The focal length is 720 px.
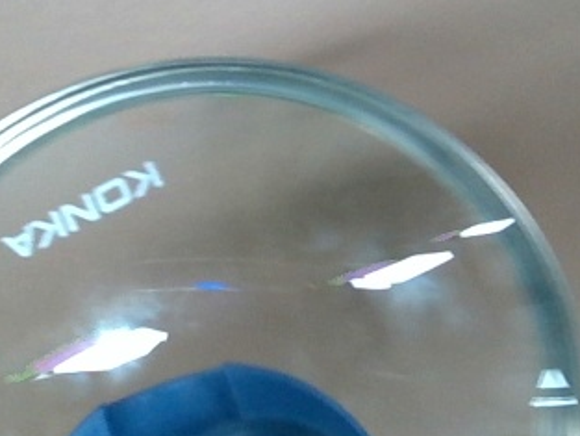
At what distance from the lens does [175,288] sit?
0.18m

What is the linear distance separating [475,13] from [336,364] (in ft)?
0.75

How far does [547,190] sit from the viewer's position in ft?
1.25

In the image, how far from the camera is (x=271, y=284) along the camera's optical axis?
18.2cm

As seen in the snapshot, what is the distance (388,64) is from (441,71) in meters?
0.03

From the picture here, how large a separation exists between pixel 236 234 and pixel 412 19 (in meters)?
0.21

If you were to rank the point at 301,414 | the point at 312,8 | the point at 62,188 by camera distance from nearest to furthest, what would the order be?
the point at 301,414 < the point at 62,188 < the point at 312,8

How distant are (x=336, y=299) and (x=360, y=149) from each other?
3.9cm

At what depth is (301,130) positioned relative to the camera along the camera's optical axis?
0.17 metres

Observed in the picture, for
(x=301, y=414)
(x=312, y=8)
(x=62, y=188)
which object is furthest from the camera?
(x=312, y=8)

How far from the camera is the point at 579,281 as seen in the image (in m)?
0.40

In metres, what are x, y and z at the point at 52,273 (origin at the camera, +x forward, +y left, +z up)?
(0.174, 0.057, -0.013)

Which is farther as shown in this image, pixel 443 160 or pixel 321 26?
pixel 321 26

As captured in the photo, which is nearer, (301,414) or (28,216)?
(301,414)

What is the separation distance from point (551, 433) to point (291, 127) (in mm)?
101

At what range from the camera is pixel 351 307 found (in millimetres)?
183

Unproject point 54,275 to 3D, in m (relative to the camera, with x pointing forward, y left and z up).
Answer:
(0.174, 0.057, -0.014)

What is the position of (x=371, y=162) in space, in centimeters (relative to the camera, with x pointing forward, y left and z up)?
(17.2, -1.9, 1.3)

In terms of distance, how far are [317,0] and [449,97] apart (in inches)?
3.25

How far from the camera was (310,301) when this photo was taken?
0.18 m

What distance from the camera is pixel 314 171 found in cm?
17.3

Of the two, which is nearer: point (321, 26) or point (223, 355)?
point (223, 355)

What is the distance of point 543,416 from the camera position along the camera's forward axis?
0.602 ft
